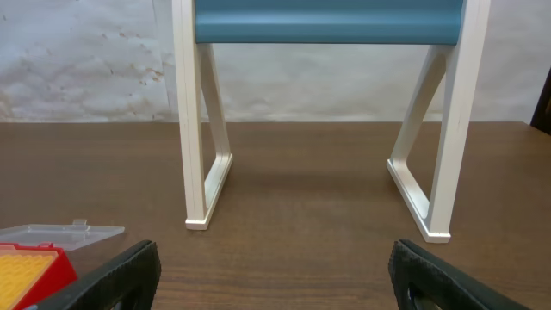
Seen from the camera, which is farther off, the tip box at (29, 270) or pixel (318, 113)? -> Pixel (318, 113).
